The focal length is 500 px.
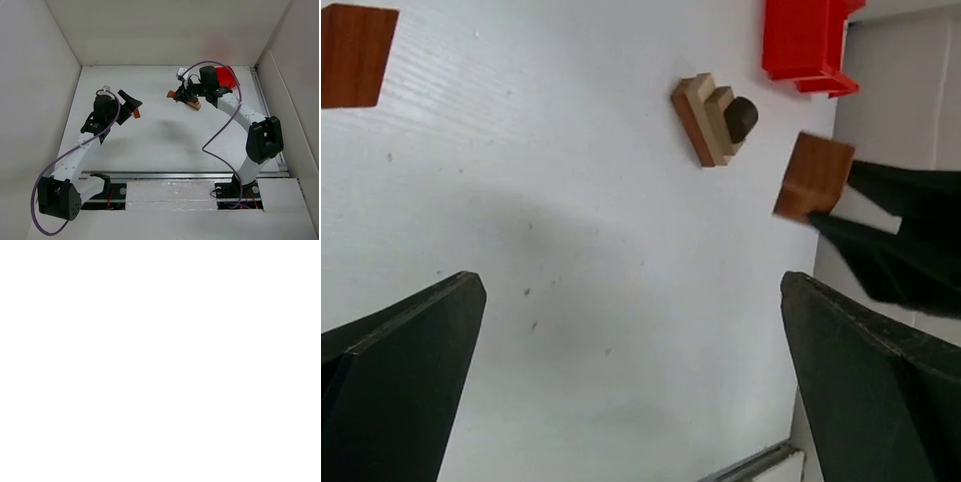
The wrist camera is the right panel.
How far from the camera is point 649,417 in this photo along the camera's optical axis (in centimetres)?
49.1

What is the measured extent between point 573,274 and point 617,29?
19.6cm

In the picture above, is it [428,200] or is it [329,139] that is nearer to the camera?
[329,139]

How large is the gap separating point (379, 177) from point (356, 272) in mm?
52

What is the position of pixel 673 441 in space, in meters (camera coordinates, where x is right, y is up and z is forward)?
(0.034, -0.210, 0.532)

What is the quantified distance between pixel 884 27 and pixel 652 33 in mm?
613

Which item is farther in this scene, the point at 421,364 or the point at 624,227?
the point at 624,227

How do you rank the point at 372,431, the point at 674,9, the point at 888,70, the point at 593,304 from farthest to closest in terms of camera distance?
the point at 888,70, the point at 674,9, the point at 593,304, the point at 372,431

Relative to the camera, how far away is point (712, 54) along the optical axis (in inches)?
19.86

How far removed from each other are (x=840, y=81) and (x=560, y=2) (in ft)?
1.29

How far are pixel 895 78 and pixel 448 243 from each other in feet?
2.63

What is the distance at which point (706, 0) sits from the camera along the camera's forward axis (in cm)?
48.8

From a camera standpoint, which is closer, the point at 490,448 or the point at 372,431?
the point at 372,431

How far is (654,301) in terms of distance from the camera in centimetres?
47.6

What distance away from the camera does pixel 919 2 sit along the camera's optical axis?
76.9 cm

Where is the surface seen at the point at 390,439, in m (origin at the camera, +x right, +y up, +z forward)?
(-0.050, -0.039, 0.101)

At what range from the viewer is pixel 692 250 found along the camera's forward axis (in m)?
0.52

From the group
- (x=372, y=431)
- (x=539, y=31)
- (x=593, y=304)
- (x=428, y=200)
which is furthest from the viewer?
(x=593, y=304)

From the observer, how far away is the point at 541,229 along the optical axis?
361mm

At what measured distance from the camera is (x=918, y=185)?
25.9 centimetres

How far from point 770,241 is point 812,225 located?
0.40 meters

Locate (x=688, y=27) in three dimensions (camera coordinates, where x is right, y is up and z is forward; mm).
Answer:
(45, 202, 470)

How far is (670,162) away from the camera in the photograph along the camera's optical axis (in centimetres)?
47.1
